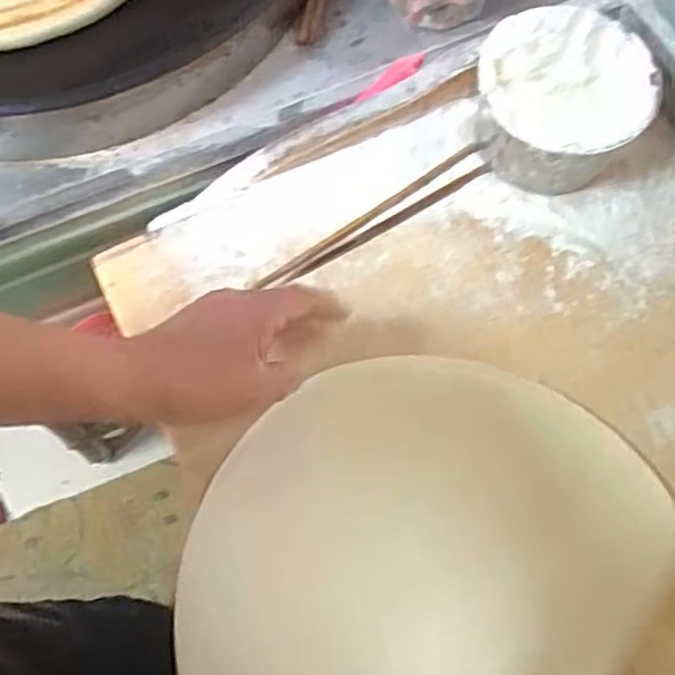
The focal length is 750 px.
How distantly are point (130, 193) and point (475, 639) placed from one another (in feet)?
1.405

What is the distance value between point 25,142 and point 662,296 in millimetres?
526

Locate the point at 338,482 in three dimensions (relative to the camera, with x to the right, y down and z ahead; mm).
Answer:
(0, 96, 497)

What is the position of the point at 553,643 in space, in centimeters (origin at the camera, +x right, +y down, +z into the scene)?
(12.9, 18.3, 45.4)

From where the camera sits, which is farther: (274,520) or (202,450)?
(202,450)

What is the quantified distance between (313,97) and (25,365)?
381mm

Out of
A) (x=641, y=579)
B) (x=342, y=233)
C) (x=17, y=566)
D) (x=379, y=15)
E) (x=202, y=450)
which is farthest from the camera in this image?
(x=17, y=566)

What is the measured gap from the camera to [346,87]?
645mm

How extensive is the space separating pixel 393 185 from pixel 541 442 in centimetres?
23.9

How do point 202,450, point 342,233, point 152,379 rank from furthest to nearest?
point 342,233 > point 202,450 > point 152,379

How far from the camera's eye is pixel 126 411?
15.87 inches

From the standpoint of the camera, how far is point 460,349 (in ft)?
1.889

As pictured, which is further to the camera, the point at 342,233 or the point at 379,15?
the point at 379,15

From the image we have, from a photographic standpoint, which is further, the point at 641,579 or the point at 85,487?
the point at 85,487

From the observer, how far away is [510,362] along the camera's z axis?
57.4cm

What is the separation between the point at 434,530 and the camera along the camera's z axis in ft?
1.583

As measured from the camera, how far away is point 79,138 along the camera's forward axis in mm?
619

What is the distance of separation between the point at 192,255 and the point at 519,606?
34.3 centimetres

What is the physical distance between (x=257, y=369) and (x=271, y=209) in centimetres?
20.3

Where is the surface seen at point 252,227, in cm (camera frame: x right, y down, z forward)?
(-6.8, -8.8, 59.7)

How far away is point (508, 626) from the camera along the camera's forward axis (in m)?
0.460

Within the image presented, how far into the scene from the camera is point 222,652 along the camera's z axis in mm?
459

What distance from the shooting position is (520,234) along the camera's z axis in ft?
1.983
